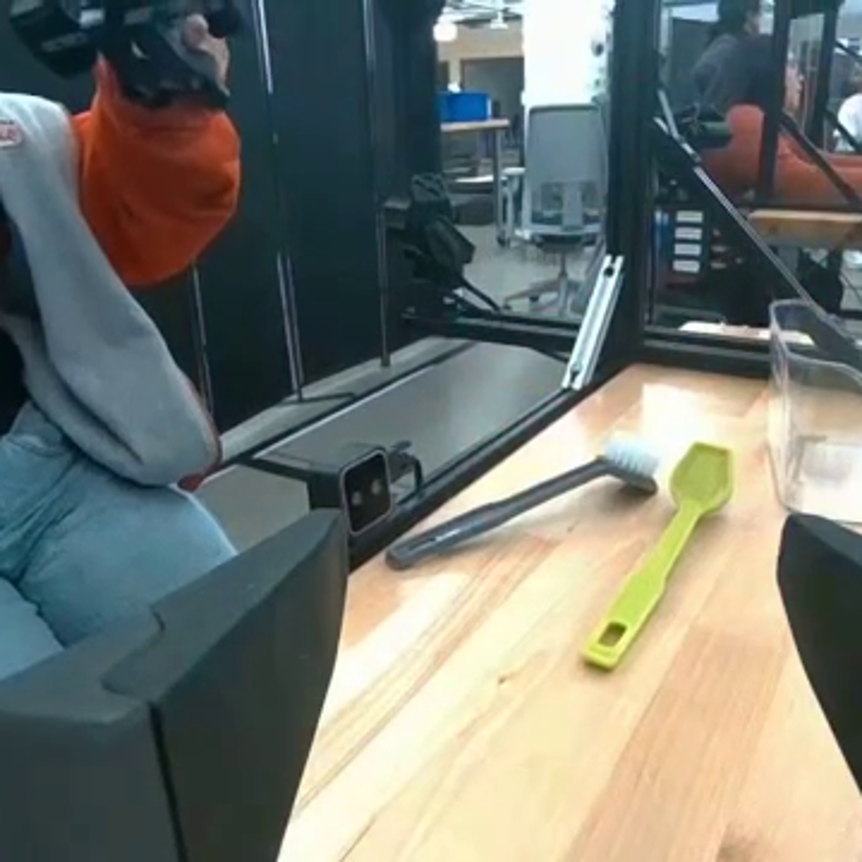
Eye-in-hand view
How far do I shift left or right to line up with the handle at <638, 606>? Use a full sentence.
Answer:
The TCP must translate sideways to align with the handle at <638, 606>, by 6.4 centimetres right.
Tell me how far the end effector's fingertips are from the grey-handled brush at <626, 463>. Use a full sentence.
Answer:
The distance from the fingertips to the grey-handled brush at <626, 463> is 41.8 centimetres.
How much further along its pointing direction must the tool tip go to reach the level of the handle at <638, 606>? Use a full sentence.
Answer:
Moving straight along its axis, the tool tip reaches the level of the handle at <638, 606> after 24.6 centimetres.
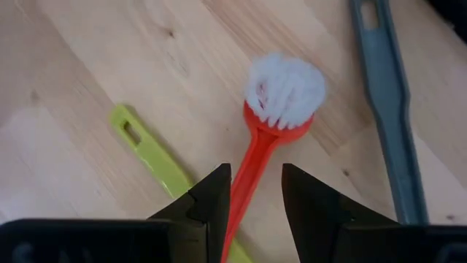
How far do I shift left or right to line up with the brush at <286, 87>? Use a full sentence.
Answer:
The TCP must translate sideways to align with the brush at <286, 87>, by 1.7 centimetres right.
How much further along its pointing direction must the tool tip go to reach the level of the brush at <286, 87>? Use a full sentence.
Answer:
Moving straight along its axis, the tool tip reaches the level of the brush at <286, 87> after 3.2 centimetres.
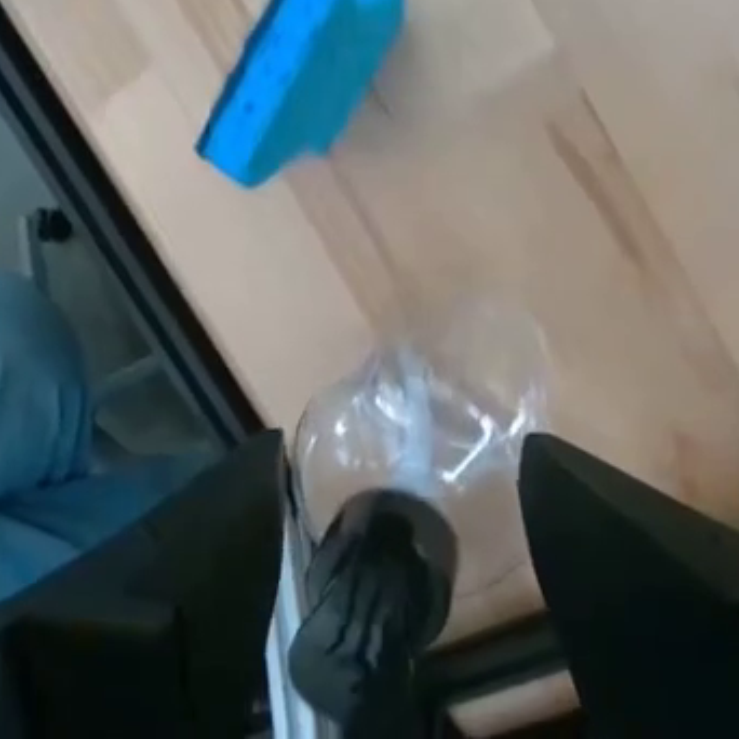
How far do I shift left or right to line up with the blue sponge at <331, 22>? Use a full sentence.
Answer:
The TCP must translate sideways to align with the blue sponge at <331, 22>, by 1.4 centimetres left.
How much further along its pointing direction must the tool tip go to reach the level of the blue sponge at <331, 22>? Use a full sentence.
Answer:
Moving straight along its axis, the tool tip reaches the level of the blue sponge at <331, 22> after 10.5 centimetres.
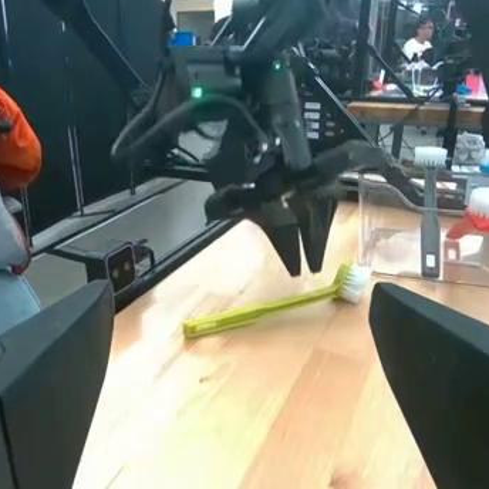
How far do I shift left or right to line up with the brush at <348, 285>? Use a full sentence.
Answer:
The TCP must translate sideways to align with the brush at <348, 285>, by 14.1 centimetres right.
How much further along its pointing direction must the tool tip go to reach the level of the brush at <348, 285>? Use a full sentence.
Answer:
Moving straight along its axis, the tool tip reaches the level of the brush at <348, 285> after 32.5 centimetres.
